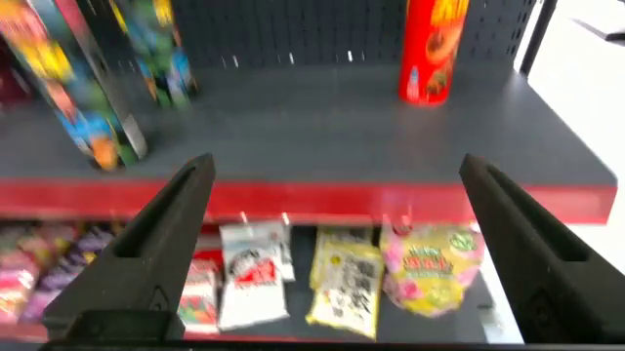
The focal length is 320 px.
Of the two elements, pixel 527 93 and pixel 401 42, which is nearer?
pixel 527 93

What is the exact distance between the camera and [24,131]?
46.3cm

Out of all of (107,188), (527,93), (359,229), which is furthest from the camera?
(359,229)

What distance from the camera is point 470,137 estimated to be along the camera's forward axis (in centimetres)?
36.8

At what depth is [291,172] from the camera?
338 millimetres

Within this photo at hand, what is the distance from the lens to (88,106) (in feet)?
0.981

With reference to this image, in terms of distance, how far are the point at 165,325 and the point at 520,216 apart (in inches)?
3.71

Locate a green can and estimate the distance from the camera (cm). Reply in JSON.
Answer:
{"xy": [88, 97], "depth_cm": 29.5}

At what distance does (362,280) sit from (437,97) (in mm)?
426

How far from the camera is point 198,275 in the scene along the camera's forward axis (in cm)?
69.0

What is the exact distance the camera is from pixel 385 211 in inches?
12.64

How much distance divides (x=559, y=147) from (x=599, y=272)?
34.0cm

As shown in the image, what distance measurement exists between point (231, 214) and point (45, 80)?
0.199 metres

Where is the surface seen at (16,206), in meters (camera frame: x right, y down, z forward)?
(-0.337, 0.036, 0.364)

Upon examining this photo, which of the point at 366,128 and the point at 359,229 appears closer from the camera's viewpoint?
the point at 366,128

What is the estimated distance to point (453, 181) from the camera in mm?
311

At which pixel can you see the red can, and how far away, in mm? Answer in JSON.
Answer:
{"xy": [436, 49], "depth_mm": 368}

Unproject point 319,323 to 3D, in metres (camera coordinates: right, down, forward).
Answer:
(0.012, 0.296, 0.641)

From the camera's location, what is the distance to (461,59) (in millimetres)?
534
